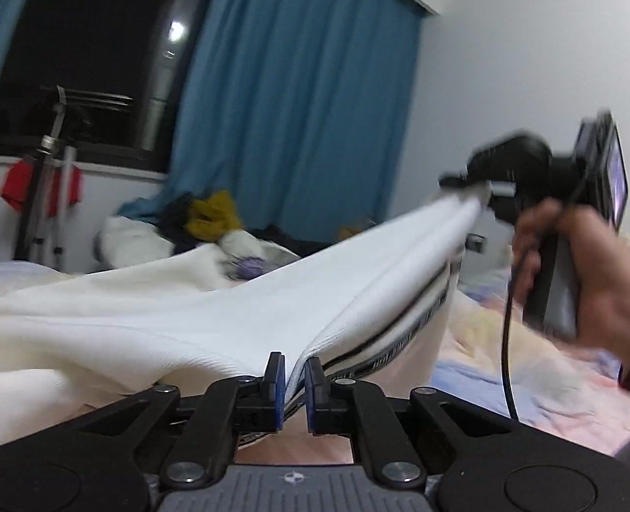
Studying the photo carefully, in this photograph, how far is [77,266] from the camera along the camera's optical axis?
1456mm

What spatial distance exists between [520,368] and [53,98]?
1728mm

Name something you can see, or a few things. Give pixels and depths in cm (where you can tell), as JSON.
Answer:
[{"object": "drying rack", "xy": [54, 179], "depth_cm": 114.6}, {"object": "white garment", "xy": [173, 313]}, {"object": "dark window", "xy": [94, 46]}, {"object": "bed", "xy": [513, 357]}]

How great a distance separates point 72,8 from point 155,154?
965 millimetres

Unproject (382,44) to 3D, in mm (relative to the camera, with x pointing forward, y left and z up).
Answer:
(2049, -442, 1338)

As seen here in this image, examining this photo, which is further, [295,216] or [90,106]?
[295,216]

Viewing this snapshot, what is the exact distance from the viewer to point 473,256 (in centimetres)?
182.0

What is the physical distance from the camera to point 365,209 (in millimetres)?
2273

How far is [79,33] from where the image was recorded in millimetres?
1315

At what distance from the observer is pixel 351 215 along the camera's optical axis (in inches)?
87.47

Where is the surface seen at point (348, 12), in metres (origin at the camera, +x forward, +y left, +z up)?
(1.874, -0.218, 1.463)

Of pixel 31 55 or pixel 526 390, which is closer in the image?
pixel 526 390

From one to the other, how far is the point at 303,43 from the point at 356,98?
1.520ft

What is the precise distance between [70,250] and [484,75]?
2370mm

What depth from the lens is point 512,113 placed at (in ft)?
5.514

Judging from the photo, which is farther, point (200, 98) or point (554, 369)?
point (200, 98)

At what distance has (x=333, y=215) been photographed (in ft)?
7.030

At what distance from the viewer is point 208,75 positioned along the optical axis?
1.520 m
